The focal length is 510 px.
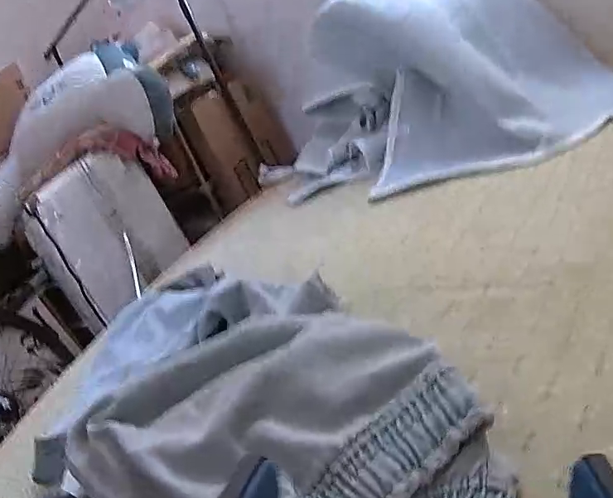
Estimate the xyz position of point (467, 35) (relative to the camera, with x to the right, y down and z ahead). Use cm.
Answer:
(26.7, -39.6, 83.9)

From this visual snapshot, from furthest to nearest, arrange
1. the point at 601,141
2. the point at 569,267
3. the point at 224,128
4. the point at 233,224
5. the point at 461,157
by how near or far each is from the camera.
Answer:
the point at 224,128 > the point at 233,224 > the point at 461,157 > the point at 601,141 > the point at 569,267

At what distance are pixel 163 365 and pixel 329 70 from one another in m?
0.912

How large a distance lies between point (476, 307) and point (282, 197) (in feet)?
2.609

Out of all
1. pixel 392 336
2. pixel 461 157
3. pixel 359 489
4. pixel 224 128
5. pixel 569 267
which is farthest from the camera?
pixel 224 128

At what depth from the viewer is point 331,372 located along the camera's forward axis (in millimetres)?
332

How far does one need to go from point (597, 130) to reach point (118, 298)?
4.021 ft

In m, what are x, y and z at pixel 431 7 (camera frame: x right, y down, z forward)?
(0.209, -0.464, 0.873)

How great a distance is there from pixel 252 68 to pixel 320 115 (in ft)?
2.182

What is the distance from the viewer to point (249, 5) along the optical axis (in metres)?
1.603

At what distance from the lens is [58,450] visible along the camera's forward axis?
23.96 inches

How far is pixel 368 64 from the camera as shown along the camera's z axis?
1.079 metres

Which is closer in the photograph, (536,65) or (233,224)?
(536,65)

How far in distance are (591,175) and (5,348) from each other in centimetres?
177.1

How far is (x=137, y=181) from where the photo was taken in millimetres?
1411

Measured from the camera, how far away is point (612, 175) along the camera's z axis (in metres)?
0.530

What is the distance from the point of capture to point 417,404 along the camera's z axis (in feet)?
0.996

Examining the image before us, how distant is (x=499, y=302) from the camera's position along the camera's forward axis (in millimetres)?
432

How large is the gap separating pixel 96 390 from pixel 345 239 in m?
0.429

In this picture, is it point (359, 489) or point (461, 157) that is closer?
point (359, 489)

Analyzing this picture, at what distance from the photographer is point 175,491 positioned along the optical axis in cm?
28.1

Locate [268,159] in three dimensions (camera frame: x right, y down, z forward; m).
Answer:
(-0.136, -0.305, 1.738)

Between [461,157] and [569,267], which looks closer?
[569,267]
